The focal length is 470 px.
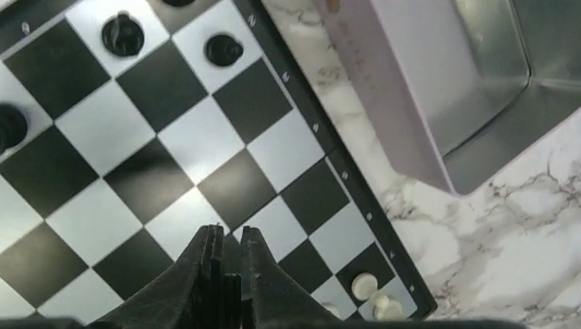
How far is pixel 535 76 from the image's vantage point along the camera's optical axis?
1.034 ft

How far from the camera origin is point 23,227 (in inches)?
7.87

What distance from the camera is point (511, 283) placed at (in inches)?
14.51

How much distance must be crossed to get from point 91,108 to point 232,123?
0.066 metres

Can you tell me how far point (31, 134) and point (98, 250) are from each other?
6.2cm

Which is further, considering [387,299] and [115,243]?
[387,299]

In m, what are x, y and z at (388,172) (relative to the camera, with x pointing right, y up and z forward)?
(0.059, -0.005, 0.297)

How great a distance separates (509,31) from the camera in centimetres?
30.4

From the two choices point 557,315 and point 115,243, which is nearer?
point 115,243

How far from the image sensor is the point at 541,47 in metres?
0.302

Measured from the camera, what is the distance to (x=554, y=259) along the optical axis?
0.382 meters

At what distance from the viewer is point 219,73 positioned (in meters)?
0.222

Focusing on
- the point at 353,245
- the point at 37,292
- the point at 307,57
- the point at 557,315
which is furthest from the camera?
the point at 557,315

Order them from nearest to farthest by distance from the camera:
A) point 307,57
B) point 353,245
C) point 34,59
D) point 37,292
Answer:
point 34,59 → point 37,292 → point 307,57 → point 353,245

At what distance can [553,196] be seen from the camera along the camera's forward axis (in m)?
0.364

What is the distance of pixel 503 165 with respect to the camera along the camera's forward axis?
0.876ft

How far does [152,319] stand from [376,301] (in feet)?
0.780

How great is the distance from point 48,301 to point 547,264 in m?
0.355

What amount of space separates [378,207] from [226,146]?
10.2 centimetres

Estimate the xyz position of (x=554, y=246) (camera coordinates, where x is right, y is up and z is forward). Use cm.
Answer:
(20.2, -6.4, 37.8)

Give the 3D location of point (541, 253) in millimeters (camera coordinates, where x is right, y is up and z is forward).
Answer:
(190, -68, 374)

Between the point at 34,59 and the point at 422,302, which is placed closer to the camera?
the point at 34,59

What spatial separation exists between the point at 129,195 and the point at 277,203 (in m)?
0.077
